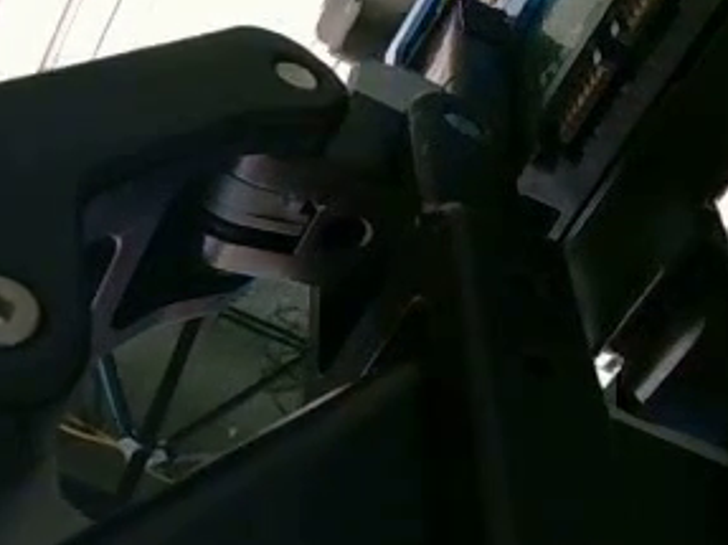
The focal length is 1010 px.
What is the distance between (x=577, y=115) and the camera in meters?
0.119

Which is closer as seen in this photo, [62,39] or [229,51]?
[229,51]

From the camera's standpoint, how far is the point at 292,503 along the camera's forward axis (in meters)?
0.072

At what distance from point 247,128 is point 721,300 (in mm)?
58

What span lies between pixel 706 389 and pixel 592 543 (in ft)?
0.163

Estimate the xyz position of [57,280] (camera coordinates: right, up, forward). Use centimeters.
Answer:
(-2.2, 0.0, 7.7)

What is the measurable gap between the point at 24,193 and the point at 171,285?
0.027 meters

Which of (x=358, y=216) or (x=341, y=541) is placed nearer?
(x=341, y=541)

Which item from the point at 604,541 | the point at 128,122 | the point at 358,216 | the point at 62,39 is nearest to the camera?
the point at 604,541

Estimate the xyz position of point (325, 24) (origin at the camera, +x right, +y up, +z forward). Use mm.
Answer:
(-20, 135, 545)

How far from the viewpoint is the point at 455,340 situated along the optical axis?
0.279ft

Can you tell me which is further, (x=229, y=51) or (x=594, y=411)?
(x=229, y=51)

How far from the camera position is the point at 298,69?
112 mm

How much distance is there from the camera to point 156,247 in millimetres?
105

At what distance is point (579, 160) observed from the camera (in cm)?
12.0

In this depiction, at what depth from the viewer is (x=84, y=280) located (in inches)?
3.10

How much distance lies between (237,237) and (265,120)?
0.014m

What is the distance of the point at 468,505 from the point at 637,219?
5.9 centimetres

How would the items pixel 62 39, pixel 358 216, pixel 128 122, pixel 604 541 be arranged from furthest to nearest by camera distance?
pixel 62 39 > pixel 358 216 > pixel 128 122 > pixel 604 541

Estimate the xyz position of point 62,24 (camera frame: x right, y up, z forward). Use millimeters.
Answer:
(-167, 139, 575)

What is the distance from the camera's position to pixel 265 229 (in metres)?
0.111

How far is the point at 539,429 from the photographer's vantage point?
0.253 feet

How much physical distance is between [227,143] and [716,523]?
5.7 centimetres
